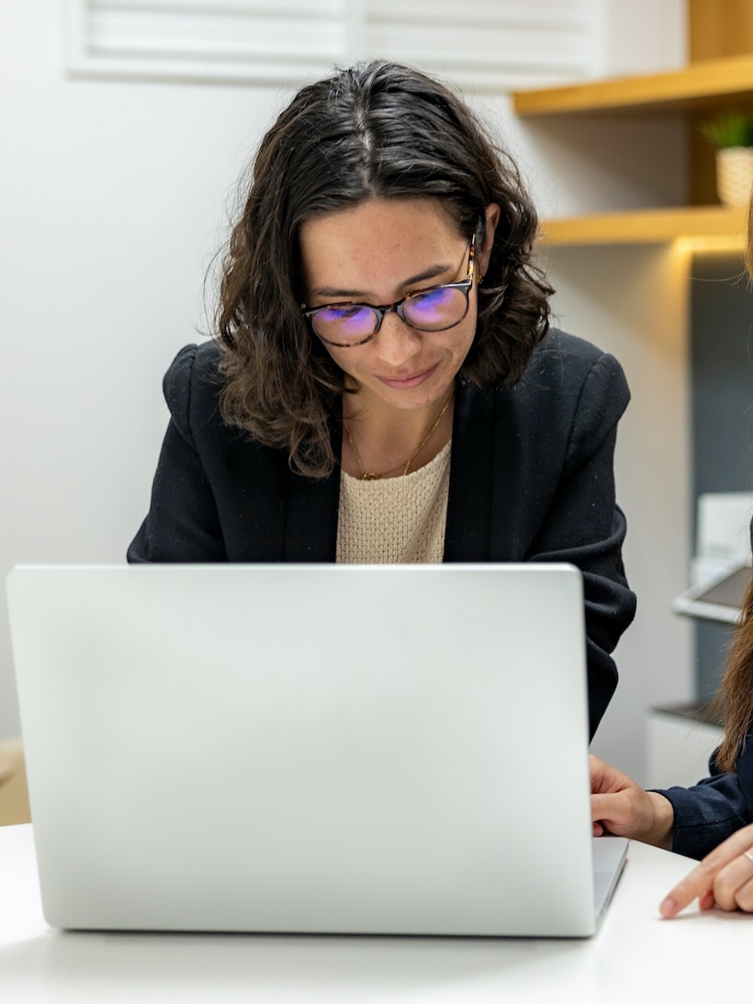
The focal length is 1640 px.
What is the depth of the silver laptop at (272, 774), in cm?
103.2
